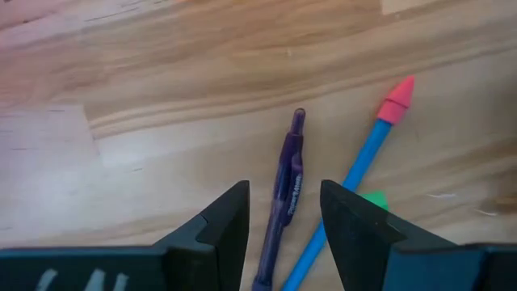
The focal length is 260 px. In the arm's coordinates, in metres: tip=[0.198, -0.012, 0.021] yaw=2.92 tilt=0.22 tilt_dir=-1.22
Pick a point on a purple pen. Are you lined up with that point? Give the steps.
Purple pen: pixel (288, 182)
Going straight down, the gripper lands at: (291, 171)
Gap right in the picture ≈ -0.002 m
Gap up in the picture ≈ -0.007 m
Picture right, in the arm's axes = (cos(yaw), sin(yaw)) = (cos(2.92), sin(2.92)) = (-0.976, 0.220)
Picture up, in the arm's axes = (-sin(yaw), cos(yaw)) = (-0.220, -0.976)
Move = gap right × picture right + gap up × picture up = -0.002 × (-0.976, 0.220) + (-0.007) × (-0.220, -0.976) = (0.003, 0.006) m
Goal = tip + move = (0.198, -0.012) + (0.003, 0.006) = (0.201, -0.006) m
Length of the move = √(0.003² + 0.006²) = 0.007 m
Lined up (within 0.02 m)? 0.007 < 0.02, so yes
